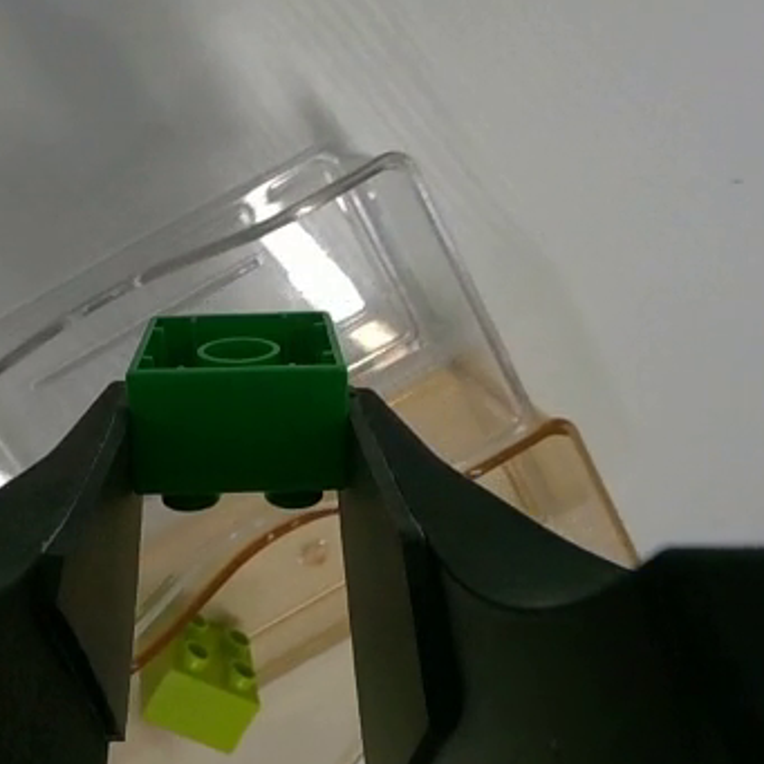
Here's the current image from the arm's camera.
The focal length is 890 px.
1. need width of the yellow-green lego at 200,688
3.4 cm
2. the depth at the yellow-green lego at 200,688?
26.2 cm
